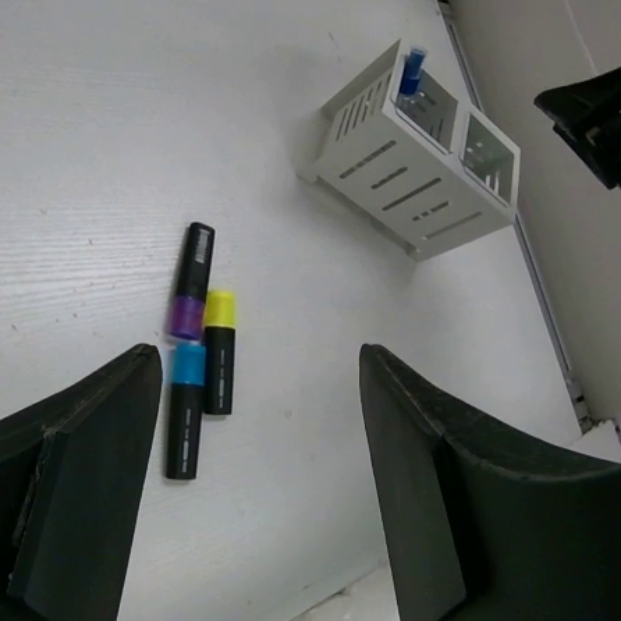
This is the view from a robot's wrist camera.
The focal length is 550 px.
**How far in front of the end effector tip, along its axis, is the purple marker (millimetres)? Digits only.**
203

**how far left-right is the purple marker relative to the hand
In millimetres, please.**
left: 68

